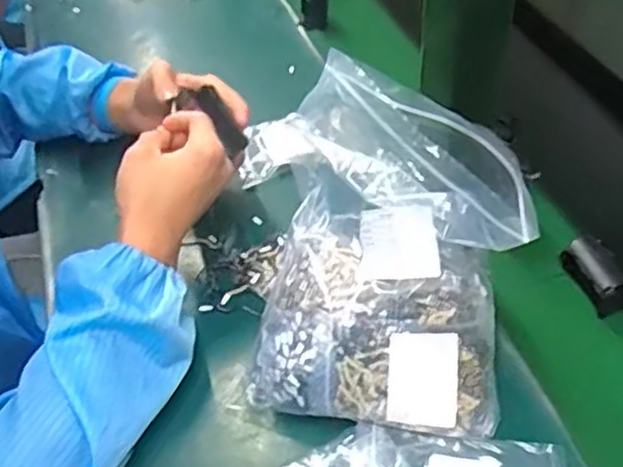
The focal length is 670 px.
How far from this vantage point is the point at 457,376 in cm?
46.7

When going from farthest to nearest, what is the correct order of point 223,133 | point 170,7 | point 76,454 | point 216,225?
point 170,7 > point 216,225 > point 223,133 > point 76,454

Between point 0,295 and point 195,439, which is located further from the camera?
point 0,295

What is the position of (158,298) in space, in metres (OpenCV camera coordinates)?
(-0.110, 0.048, 0.505)

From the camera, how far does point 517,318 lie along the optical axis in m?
0.572

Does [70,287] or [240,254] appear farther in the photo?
[240,254]

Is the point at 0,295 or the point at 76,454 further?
the point at 0,295

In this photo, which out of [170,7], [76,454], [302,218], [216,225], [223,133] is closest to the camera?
[76,454]

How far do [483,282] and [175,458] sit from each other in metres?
0.265

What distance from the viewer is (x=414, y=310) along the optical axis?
0.466 m

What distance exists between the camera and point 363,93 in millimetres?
445

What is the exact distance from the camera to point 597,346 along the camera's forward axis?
55.5cm

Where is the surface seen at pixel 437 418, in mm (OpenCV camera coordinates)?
(91, 132, 469)

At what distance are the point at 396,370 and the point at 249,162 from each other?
332 millimetres

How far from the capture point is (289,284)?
0.503 m

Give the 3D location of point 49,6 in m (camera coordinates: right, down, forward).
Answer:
(-0.359, -0.315, 0.999)

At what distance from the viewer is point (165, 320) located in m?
0.503

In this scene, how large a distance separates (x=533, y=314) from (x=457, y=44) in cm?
26.9

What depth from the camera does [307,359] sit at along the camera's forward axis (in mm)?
475

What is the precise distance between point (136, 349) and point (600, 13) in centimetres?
106.4

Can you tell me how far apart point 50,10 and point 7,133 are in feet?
0.957

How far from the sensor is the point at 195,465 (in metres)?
0.493

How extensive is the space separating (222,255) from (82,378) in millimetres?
199
